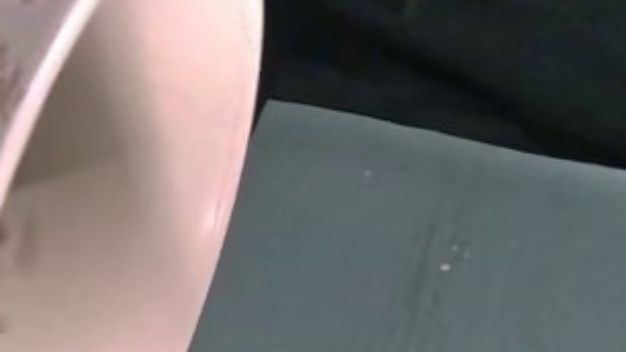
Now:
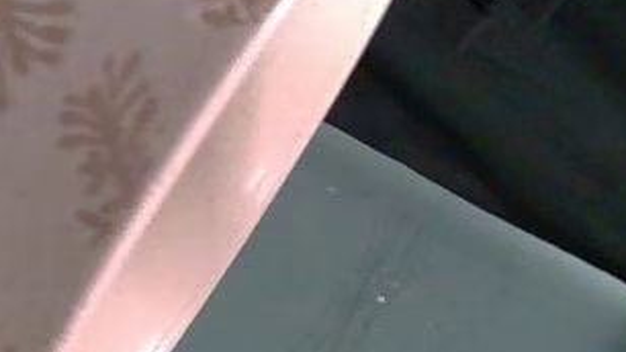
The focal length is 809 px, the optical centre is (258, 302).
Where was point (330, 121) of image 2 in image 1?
[340, 111]
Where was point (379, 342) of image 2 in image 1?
[453, 310]
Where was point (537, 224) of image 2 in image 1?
[581, 150]
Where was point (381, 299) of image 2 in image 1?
[445, 268]
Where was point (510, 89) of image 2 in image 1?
[517, 24]
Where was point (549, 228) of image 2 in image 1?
[595, 150]
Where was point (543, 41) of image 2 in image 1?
out of view
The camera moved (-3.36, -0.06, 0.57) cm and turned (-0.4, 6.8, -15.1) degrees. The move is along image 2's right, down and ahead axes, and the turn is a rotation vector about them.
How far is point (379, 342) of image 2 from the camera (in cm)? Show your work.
In image 1: (453, 310)
Lens distortion: small
With the camera's turn undone = (453, 310) rotated by (0.4, -6.8, 15.1) degrees = (347, 341)
Parallax in x = 347 − 379 = -32 px
Pixels from centre = 347 − 258 = 89 px
Depth = (focal length × move right − pixels from centre × move ahead) / parallax = (809 × (-3.36) − 89 × 0.57) / (-32) = (-2718.24 − 50.73) / (-32) = -2768.97 / (-32) = 86.5 cm
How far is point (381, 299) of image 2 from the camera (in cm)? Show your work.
In image 1: (445, 268)
Lens distortion: small
With the camera's turn undone = (445, 268) rotated by (0.4, -6.8, 15.1) degrees = (350, 300)
Parallax in x = 350 − 381 = -31 px
Pixels from centre = 350 − 258 = 92 px
Depth = (focal length × move right − pixels from centre × move ahead) / parallax = (809 × (-3.36) − 92 × 0.57) / (-31) = (-2718.24 − 52.44) / (-31) = -2770.68 / (-31) = 89.4 cm
